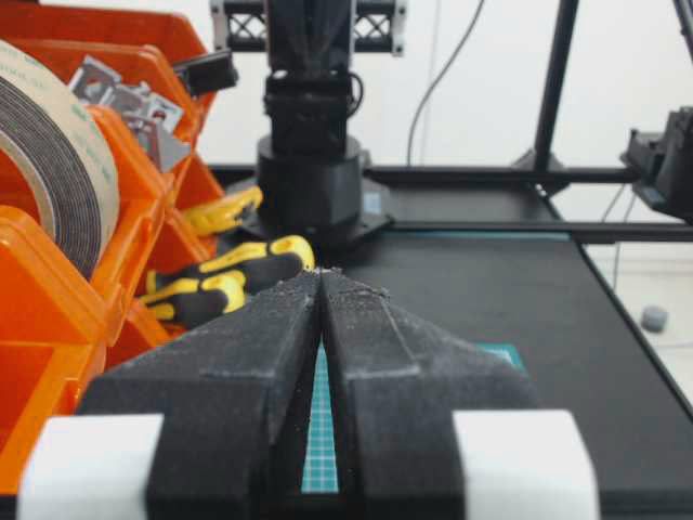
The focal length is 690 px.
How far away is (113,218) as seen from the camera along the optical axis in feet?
0.872

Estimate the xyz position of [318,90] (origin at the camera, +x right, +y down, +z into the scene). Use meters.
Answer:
(-0.014, -0.150, 0.627)

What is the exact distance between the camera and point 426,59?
200.5cm

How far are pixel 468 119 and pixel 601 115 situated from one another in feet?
1.324

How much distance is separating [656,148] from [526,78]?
1298mm

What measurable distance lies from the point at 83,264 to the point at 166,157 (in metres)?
0.103

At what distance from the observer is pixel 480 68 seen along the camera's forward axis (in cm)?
200.6

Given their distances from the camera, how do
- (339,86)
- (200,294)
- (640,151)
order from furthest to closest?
(640,151), (339,86), (200,294)

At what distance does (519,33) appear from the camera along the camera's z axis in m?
1.974

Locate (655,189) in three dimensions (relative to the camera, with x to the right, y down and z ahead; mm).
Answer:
(390, -81, 831)

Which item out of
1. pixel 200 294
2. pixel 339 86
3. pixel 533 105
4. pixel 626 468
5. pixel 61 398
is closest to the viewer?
pixel 61 398

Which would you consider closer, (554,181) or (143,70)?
(143,70)

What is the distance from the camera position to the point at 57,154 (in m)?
0.234

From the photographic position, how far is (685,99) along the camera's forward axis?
2.080m

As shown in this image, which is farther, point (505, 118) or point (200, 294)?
point (505, 118)

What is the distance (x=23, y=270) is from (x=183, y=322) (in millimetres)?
187

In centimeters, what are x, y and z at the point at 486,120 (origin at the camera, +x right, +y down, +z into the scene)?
(46.3, -40.9, 208.6)

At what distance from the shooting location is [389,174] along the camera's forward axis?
0.922m

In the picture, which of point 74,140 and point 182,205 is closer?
point 74,140

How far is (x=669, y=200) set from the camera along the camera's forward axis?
80.2 centimetres

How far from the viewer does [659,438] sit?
1.707 feet

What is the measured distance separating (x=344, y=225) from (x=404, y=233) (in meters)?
0.083
